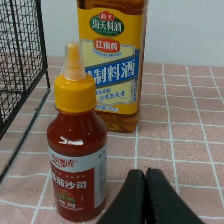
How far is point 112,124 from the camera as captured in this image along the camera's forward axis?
418mm

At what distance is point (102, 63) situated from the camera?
361 mm

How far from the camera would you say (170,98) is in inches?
20.10

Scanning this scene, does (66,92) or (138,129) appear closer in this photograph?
(66,92)

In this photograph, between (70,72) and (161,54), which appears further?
(161,54)

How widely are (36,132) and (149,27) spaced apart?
33.5 centimetres

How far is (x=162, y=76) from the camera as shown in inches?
22.84

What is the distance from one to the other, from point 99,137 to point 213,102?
0.316 metres

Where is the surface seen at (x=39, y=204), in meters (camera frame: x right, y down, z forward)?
(-0.079, 0.103, 0.320)

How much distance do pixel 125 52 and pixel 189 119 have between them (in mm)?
179

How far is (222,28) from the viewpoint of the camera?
58.6 centimetres

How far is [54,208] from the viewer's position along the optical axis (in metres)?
0.316

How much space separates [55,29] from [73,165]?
1.441 ft

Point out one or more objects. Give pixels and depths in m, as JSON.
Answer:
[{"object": "amber bottle", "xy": [113, 62], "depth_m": 0.357}, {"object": "red sauce bottle", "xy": [77, 149], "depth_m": 0.250}]

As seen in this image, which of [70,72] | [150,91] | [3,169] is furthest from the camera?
[150,91]

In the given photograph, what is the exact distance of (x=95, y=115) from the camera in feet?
0.867

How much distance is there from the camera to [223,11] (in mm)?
564

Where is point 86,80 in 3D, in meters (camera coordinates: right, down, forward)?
(-0.021, -0.026, 0.239)
